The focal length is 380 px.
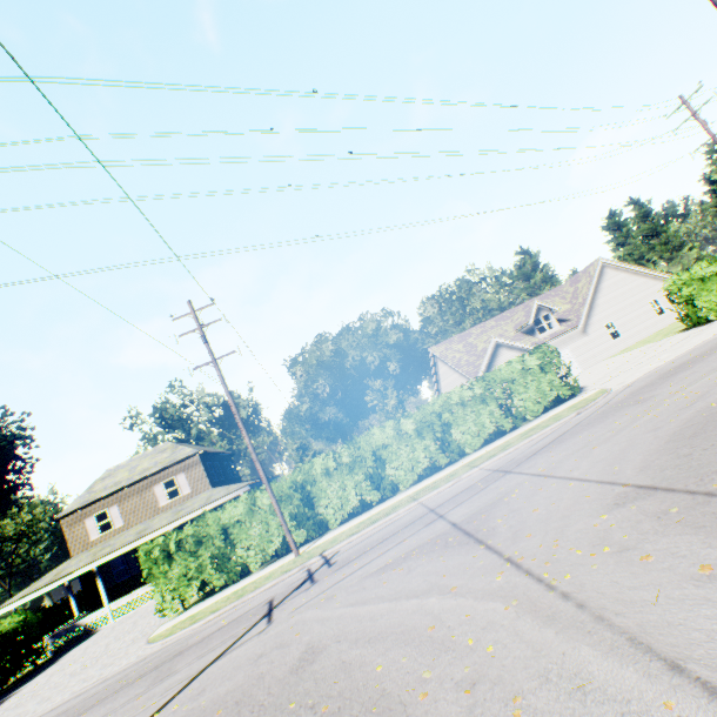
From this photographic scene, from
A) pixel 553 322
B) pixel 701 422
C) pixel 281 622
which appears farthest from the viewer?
pixel 553 322

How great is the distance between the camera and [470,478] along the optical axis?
44.6 ft

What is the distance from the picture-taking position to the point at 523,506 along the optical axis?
8.43 metres

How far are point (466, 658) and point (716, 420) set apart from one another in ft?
24.0

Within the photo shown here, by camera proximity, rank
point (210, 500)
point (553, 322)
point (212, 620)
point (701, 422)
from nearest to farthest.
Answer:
point (701, 422), point (212, 620), point (210, 500), point (553, 322)

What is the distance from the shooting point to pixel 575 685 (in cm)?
345

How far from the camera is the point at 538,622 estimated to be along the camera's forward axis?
14.8 feet

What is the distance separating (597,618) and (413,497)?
11018 mm

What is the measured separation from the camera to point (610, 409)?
43.4ft

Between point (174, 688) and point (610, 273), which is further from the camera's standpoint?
point (610, 273)

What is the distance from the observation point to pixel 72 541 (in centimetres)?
2684

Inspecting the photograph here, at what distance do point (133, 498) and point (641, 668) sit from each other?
32042 millimetres

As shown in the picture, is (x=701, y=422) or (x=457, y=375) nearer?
(x=701, y=422)

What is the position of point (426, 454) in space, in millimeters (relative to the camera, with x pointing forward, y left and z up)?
(17805, -3230, -4593)

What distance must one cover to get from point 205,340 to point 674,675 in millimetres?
16873

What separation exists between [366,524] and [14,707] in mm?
15160

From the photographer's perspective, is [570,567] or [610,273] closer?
[570,567]

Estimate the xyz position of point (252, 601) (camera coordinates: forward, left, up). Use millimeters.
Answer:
(12208, 3471, -7955)

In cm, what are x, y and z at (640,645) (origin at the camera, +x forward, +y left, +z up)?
(352, -270, -276)

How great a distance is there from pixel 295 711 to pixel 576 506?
5794 mm

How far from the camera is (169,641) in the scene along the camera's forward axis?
485 inches

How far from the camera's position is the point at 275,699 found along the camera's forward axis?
575 cm

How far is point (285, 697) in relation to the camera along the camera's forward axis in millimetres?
5684
